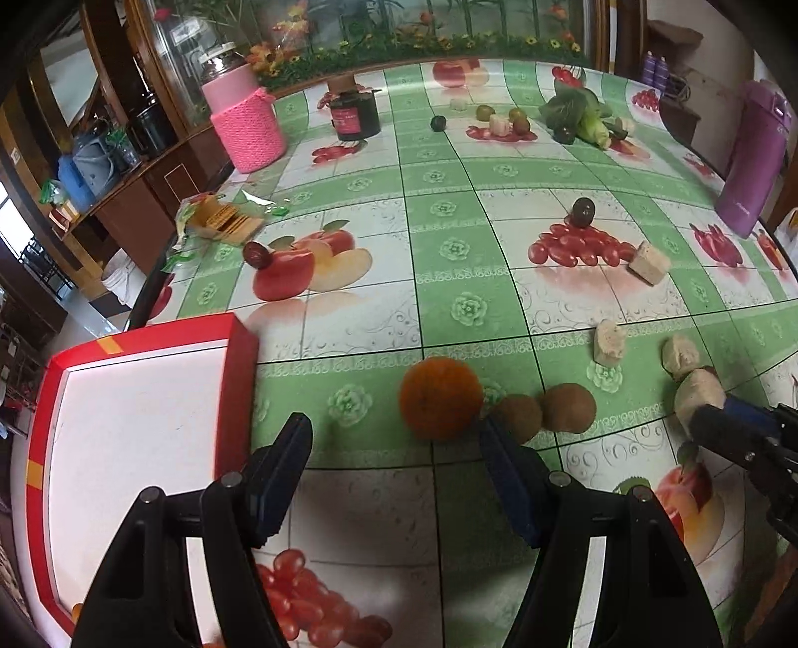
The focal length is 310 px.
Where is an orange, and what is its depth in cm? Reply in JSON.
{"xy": [439, 392], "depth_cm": 11.4}
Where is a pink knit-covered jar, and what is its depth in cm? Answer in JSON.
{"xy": [248, 129], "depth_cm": 27.5}
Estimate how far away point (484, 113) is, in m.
0.304
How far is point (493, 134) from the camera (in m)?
0.290
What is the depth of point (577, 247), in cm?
17.8
